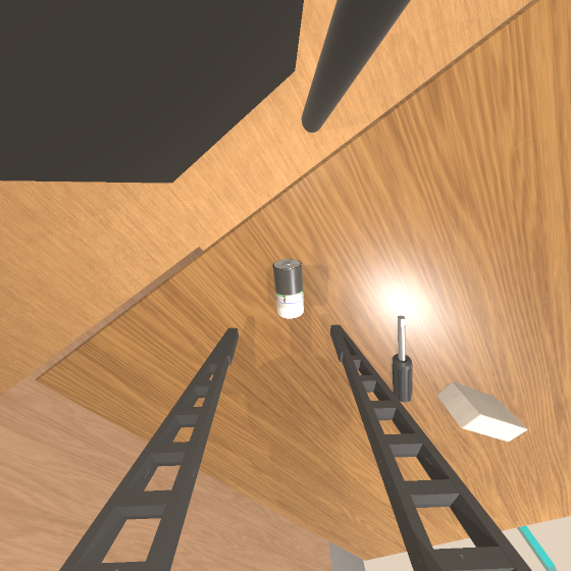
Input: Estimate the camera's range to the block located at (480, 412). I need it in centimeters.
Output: Roughly 23.7 centimeters.
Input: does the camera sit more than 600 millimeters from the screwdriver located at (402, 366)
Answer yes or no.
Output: No.
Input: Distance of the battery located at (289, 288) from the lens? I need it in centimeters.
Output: It's about 17.7 centimeters away.
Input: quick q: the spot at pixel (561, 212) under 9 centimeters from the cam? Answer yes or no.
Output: No.
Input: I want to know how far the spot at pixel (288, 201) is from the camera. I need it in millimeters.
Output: Close to 170 millimeters.
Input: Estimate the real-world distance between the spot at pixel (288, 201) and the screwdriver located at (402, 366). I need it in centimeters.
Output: 21.7 centimeters or so.
